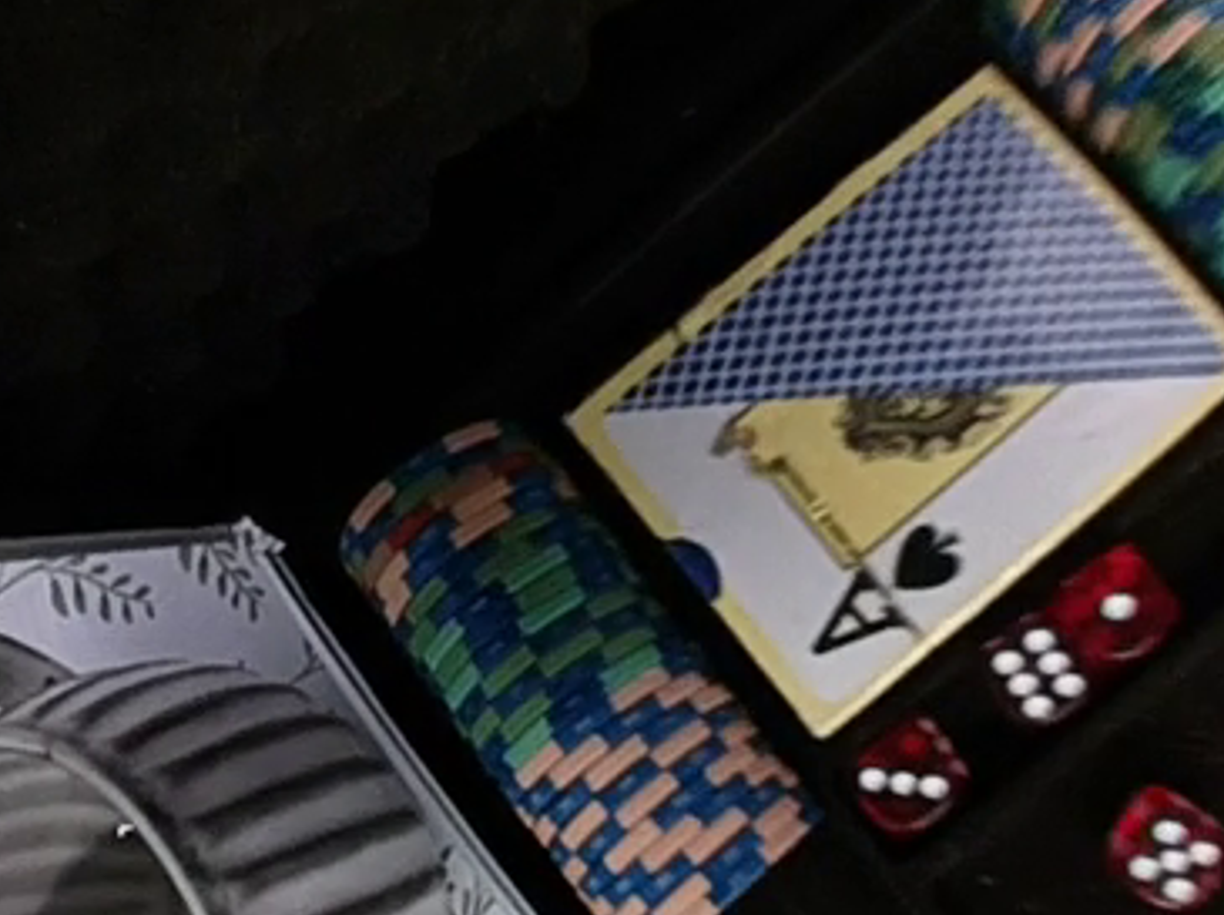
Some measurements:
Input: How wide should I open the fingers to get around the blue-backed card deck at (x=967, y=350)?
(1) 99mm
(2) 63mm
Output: 2
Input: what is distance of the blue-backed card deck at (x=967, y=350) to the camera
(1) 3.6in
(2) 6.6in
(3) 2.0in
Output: 2
